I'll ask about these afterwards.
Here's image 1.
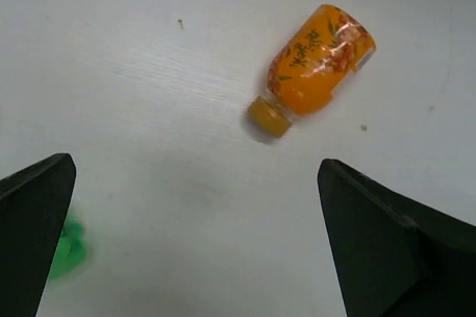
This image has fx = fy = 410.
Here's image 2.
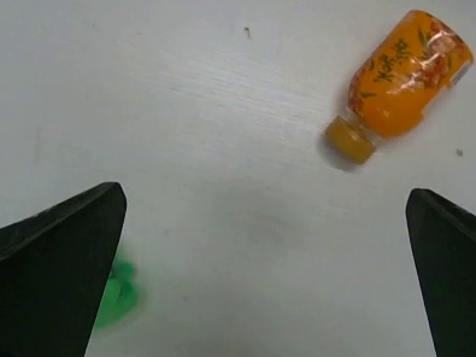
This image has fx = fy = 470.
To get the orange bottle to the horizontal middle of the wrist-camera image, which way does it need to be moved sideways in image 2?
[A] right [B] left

[B]

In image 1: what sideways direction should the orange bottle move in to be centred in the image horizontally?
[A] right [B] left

[B]

